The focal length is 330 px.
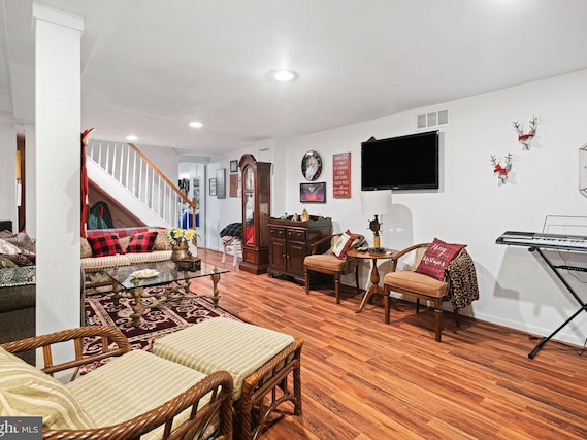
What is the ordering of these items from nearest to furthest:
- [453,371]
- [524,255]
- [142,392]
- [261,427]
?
[142,392]
[261,427]
[453,371]
[524,255]

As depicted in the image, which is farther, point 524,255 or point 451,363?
point 524,255

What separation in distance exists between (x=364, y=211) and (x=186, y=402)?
3.04m

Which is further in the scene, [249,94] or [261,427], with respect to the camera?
[249,94]

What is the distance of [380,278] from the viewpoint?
14.3 feet

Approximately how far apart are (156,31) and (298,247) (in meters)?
3.26

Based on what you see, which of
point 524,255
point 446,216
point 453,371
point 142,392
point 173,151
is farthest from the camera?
point 173,151

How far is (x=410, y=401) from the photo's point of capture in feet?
6.78

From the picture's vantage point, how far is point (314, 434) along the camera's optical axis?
179cm

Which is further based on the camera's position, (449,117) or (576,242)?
(449,117)

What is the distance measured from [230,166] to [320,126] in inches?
124

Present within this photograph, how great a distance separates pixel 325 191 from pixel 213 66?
279 cm

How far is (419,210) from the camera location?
3920 millimetres

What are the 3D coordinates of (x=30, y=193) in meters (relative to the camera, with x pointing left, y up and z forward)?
(3.93, 0.40, 5.05)

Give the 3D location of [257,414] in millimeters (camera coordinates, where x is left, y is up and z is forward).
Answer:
(187, -1015, 1732)

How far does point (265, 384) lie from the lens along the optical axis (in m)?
1.66

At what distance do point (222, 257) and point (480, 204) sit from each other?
213 inches

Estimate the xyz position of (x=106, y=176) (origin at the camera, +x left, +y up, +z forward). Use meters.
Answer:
(3.29, 0.76, 5.92)

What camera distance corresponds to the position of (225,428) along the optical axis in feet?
4.58

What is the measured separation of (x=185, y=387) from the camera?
4.62 ft

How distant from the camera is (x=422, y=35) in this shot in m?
2.15

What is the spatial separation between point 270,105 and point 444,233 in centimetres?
243

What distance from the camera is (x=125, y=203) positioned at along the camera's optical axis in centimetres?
604
